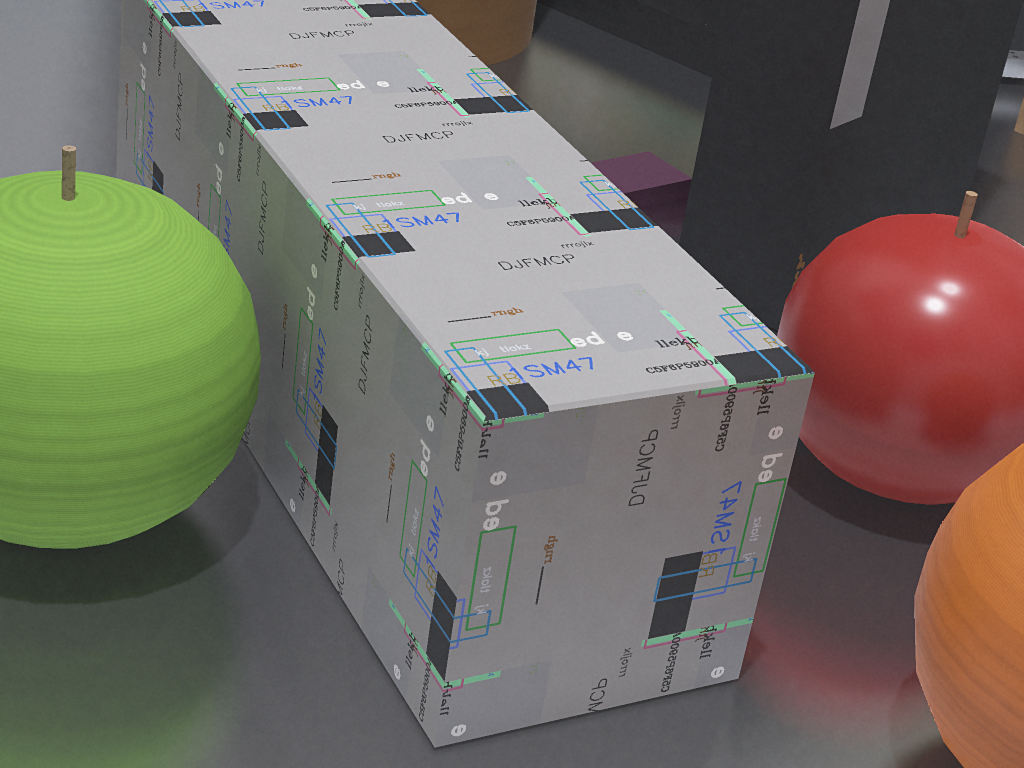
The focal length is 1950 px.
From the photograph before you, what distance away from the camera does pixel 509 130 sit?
41.4 cm

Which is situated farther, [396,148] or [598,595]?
[396,148]

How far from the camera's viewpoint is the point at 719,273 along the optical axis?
1.677 feet

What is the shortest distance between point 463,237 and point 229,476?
0.278 ft

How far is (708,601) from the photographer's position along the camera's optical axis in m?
0.364

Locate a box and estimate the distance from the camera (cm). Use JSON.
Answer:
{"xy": [470, 360], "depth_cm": 33.0}

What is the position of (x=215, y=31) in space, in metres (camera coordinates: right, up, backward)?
(-0.067, 0.079, -0.439)

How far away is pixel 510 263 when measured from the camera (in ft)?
1.190

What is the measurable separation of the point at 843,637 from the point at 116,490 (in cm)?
14.9

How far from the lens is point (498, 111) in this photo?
0.422 m

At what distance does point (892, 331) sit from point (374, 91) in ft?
0.401

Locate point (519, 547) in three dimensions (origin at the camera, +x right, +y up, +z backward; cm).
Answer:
(0.1, -2.8, -33.5)

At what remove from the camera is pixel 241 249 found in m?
0.414

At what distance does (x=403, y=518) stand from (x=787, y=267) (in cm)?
17.8

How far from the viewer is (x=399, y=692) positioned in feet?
1.197

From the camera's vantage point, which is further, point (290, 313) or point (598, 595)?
point (290, 313)

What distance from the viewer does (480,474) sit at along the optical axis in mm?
322

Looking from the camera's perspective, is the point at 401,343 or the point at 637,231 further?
the point at 637,231
